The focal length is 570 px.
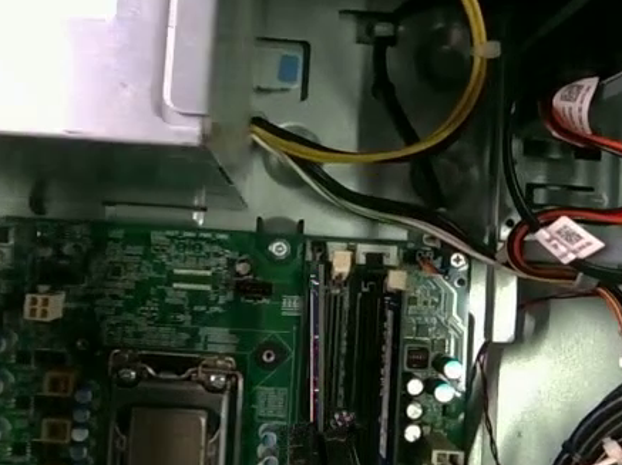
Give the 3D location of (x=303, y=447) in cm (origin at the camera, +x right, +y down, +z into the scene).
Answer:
(-0.2, 5.1, 13.4)

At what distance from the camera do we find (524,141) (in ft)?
0.794

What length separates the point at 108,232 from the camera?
0.737 ft

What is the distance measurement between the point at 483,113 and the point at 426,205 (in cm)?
4.8

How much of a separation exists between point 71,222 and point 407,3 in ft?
0.556

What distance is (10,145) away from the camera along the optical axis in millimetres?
98

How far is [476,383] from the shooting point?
0.796ft

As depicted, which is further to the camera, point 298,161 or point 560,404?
point 560,404

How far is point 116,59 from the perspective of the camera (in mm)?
87

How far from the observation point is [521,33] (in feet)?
0.798

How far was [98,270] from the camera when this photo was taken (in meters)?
0.224

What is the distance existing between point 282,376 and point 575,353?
0.130 meters

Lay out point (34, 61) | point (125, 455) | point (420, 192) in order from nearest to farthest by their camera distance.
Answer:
1. point (34, 61)
2. point (125, 455)
3. point (420, 192)

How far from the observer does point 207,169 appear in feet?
0.380

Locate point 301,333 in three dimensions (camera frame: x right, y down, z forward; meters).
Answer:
(-0.004, 0.040, 0.228)

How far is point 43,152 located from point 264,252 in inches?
5.09

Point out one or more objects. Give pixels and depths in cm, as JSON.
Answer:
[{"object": "green board", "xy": [160, 290], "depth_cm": 22.5}, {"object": "memory stick", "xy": [315, 346], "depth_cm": 22.6}, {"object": "processor socket", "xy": [171, 440], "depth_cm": 21.8}]

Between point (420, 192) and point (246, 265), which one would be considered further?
point (420, 192)
